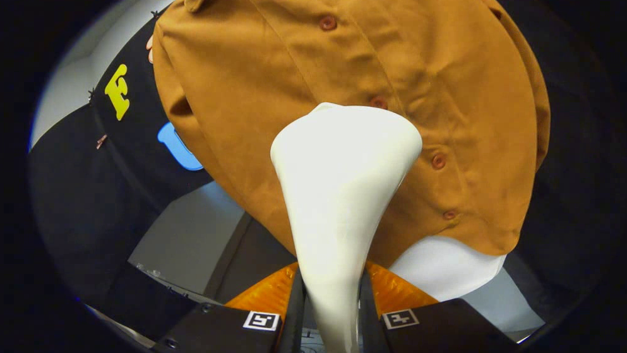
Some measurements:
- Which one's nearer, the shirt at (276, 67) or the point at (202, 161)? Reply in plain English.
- Looks like the shirt at (276, 67).
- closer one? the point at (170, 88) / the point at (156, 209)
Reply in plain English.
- The point at (170, 88) is nearer the lens.
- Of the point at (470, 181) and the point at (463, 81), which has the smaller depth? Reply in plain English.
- The nearer one is the point at (463, 81).
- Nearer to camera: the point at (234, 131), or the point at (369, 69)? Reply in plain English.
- It's the point at (369, 69).
